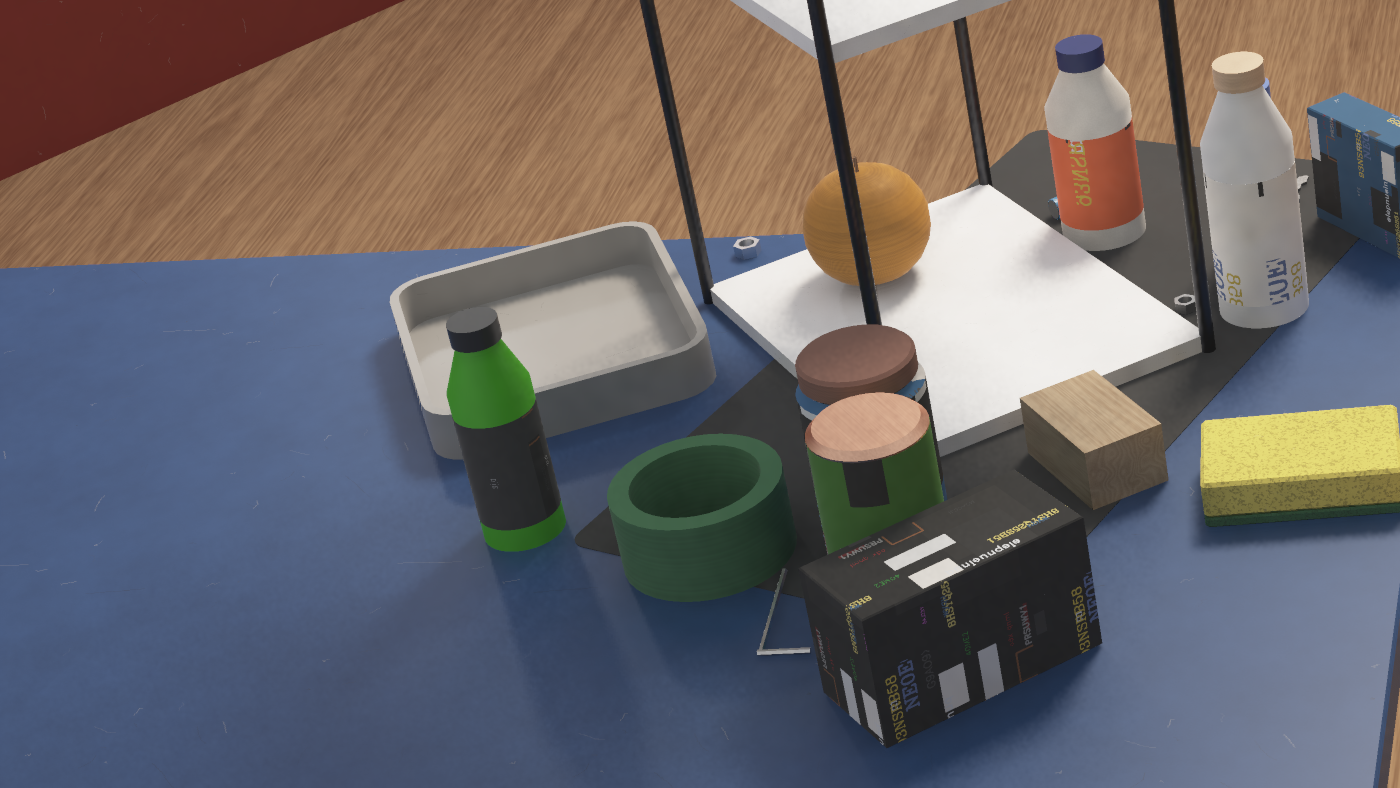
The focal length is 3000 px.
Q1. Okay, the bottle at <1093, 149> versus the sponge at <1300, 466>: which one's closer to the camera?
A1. the sponge

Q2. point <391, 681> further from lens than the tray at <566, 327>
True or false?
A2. false

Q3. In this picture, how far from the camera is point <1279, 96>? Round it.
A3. 422 cm

